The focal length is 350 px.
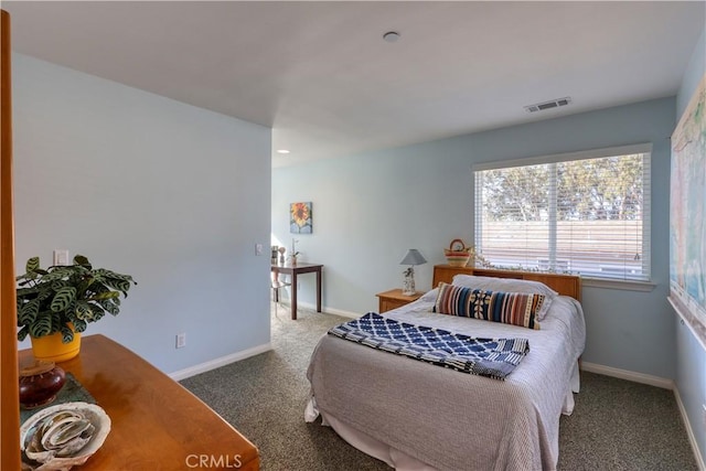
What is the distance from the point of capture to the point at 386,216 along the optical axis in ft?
15.5

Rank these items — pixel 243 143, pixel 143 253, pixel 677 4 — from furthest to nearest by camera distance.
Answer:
pixel 243 143, pixel 143 253, pixel 677 4

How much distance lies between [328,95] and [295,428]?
2491mm

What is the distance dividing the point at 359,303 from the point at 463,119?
9.42ft

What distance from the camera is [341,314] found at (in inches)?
204

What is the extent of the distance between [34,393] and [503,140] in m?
3.97

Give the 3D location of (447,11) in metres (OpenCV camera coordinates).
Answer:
(0.48, -1.13, 1.74)

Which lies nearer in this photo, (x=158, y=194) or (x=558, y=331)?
(x=558, y=331)

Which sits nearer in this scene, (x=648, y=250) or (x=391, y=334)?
(x=391, y=334)

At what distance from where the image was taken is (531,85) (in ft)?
8.58

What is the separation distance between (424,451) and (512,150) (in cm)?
304

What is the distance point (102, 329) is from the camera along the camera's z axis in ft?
8.34

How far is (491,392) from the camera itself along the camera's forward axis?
5.30 feet

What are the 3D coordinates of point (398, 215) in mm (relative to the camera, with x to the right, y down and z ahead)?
(611, -265, 4605)

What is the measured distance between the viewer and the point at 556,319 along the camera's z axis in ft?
8.56

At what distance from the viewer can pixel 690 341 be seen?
2.21m

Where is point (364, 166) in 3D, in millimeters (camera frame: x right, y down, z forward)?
(166, -994, 4934)

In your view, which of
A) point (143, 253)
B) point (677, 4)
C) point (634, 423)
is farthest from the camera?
point (143, 253)

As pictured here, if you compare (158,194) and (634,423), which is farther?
(158,194)

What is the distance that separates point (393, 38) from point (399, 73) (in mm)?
461

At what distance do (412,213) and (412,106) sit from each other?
165cm

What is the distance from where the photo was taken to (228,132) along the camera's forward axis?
3387 mm

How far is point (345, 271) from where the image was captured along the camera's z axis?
5.20m
